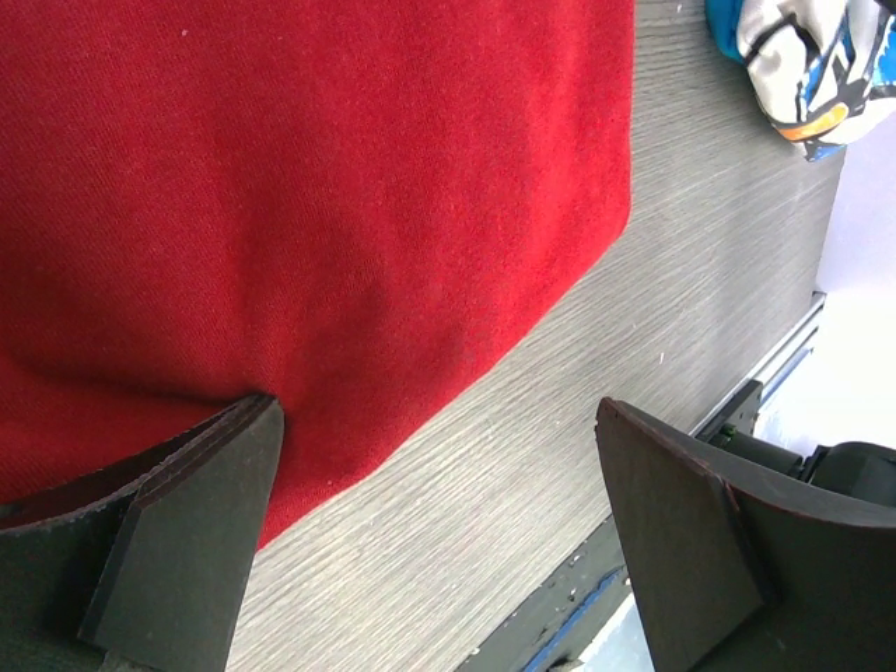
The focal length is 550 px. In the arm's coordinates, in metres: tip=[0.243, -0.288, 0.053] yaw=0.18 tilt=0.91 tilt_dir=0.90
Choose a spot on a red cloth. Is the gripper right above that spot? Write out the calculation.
Red cloth: pixel (322, 206)
Spot straight below the gripper: (414, 395)
Gap right in the picture ≈ -0.027 m
Gap up in the picture ≈ 0.055 m
Picture right, in the arm's axes = (cos(yaw), sin(yaw)) = (cos(0.18), sin(0.18)) = (0.984, 0.179)
Picture up, in the arm's axes = (-sin(yaw), cos(yaw)) = (-0.179, 0.984)
Move = gap right × picture right + gap up × picture up = -0.027 × (0.984, 0.179) + 0.055 × (-0.179, 0.984) = (-0.036, 0.049) m
Goal = tip + move = (0.243, -0.288) + (-0.036, 0.049) = (0.207, -0.239) m
Distance to move = √((-0.036)² + 0.049²) = 0.061 m
Lined up (within 0.02 m)? 0.061 ≥ 0.02, so no
